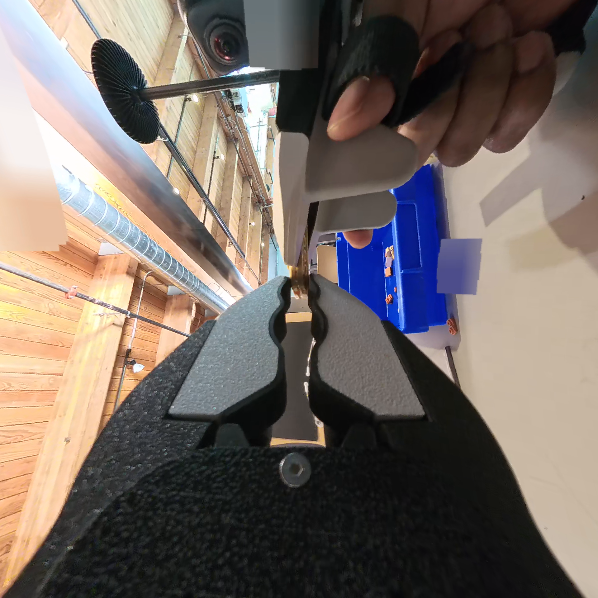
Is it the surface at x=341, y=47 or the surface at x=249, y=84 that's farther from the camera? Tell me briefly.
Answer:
The surface at x=249, y=84, it's more distant.
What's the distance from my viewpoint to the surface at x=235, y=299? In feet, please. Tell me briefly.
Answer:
Depth: 15.9 feet.
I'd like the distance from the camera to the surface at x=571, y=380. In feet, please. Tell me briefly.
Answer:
That's 0.4 feet.
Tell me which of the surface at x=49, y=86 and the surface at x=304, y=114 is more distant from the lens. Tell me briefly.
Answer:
The surface at x=49, y=86.
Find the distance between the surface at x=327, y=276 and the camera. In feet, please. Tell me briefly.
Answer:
Around 6.9 feet.
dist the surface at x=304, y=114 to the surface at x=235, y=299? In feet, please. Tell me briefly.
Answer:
Around 16.1 feet.
